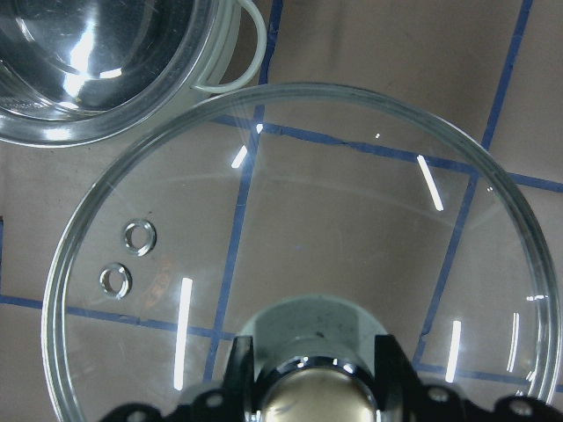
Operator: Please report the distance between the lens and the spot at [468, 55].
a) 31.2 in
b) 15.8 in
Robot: b
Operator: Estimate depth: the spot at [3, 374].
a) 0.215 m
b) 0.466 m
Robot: b
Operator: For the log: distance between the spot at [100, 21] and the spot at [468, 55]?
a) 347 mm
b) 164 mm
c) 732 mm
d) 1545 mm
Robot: a
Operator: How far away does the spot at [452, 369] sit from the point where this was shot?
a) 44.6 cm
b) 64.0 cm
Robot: a
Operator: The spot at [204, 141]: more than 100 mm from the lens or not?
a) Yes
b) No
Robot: a
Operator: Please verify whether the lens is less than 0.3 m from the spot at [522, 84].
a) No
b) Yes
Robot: a
